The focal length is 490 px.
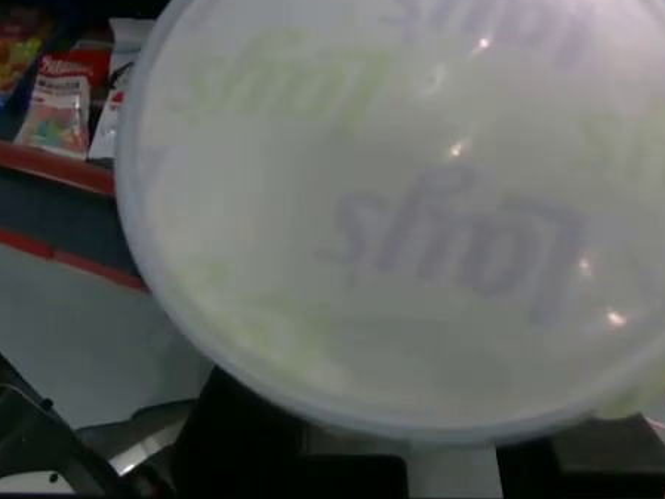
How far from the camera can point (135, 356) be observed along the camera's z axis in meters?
1.11

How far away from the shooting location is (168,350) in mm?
1109

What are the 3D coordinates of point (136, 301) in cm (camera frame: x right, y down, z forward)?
(-45.9, 12.2, 115.8)

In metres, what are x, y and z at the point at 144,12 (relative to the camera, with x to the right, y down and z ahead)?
(-0.313, -0.395, 0.816)

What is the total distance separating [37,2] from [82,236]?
19.91 inches

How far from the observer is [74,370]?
112.4 cm

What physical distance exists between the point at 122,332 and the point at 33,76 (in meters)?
0.59

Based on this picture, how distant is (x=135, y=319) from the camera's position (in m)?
1.14

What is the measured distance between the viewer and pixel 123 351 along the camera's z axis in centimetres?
112.1

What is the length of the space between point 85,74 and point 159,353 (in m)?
0.62

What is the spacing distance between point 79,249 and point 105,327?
0.19m

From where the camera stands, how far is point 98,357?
1.12 m

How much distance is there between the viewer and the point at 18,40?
79.6 cm

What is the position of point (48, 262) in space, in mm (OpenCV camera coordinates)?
(-702, 33, 1224)

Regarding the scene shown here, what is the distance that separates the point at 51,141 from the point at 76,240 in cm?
48.1

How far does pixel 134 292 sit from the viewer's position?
1.16 meters

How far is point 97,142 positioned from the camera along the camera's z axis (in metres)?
0.70
